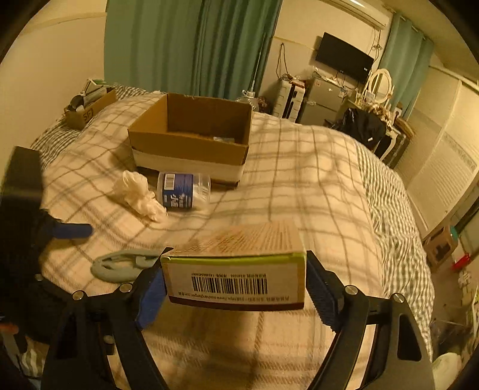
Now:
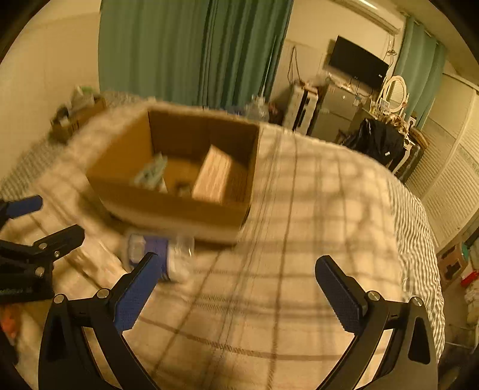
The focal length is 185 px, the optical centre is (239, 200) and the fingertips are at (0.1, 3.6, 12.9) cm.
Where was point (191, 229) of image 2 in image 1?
[207, 169]
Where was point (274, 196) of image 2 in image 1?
[263, 156]
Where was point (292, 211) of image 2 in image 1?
[278, 164]
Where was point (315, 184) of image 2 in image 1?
[295, 147]
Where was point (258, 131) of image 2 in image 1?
[251, 108]
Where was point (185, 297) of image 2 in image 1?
[201, 216]
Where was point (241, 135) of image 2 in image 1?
[238, 112]
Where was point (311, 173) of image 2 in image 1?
[292, 140]
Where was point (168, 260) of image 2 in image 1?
[193, 189]
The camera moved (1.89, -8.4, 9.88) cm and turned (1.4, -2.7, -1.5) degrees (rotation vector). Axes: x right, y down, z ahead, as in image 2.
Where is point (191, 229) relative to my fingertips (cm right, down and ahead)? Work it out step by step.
In image 1: (207, 169)
Lens distortion: small
Without the rotation = (207, 169) rotated by (-1.4, 2.7, 1.5) degrees = (217, 173)
Shift in y = 173 - 229 = -56 px
Pixels from centre = 173 - 200 = -27 px
Depth = (focal length × move down - pixels from centre × move ahead) / shift = (185 × (-8.4) - (-27) × 9.88) / (-56) = (-1554 - (-266.76)) / (-56) = -1287.24 / (-56) = 23.0 cm
Right of the camera ≈ -6.1 cm
Down from the camera ≈ 3.6 cm
Offset = (right, down, depth) - fingertips = (-6.1, 3.6, 23.0) - (0.1, 3.6, 12.9) = (-6.2, 0.0, 10.1) cm
Would closing now pinch that exact spot? no
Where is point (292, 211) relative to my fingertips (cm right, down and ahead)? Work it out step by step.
In image 1: (278, 164)
Lens distortion: small
Without the rotation = (278, 164) rotated by (-1.4, 2.7, 1.5) degrees = (288, 169)
Shift in y = 169 - 211 = -42 px
Pixels from centre = 169 - 200 = -31 px
Depth = (focal length × move down - pixels from centre × move ahead) / shift = (185 × (-8.4) - (-31) × 9.88) / (-42) = (-1554 - (-306.28)) / (-42) = -1247.72 / (-42) = 29.7 cm
Right of the camera ≈ 8.8 cm
Down from the camera ≈ 1.7 cm
Offset = (right, down, depth) - fingertips = (8.8, 1.7, 29.7) - (0.1, 3.6, 12.9) = (8.7, -1.9, 16.8) cm
Would closing now pinch that exact spot? no
